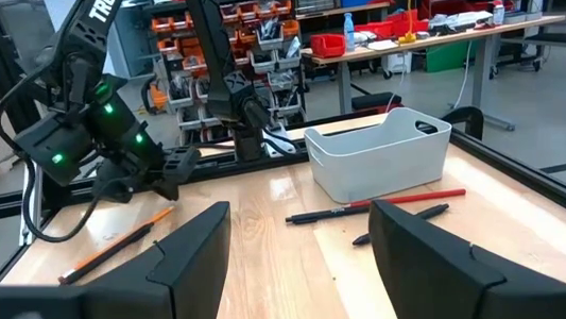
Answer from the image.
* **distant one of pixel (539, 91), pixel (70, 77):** pixel (539, 91)
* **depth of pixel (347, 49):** 2.24 meters
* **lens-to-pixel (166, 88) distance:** 2.23 meters
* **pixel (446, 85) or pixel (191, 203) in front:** pixel (191, 203)
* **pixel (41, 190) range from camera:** 0.56 meters
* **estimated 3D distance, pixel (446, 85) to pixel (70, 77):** 3.94 meters
